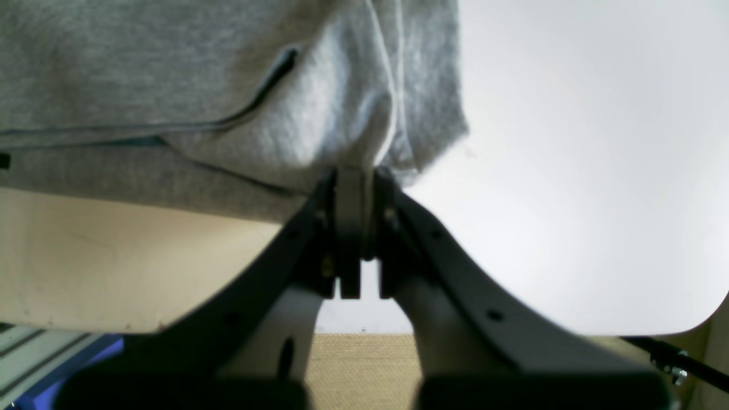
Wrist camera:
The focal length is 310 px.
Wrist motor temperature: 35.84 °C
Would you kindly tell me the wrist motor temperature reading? 35.84 °C
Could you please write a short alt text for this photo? A black gripper reaches over a piece of grey fabric on a white tabletop.
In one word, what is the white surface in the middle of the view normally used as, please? Table
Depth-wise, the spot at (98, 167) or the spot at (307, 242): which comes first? the spot at (307, 242)
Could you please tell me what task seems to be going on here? Handling or folding grey cloth
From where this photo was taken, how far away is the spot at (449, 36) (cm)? roughly 12.9 cm
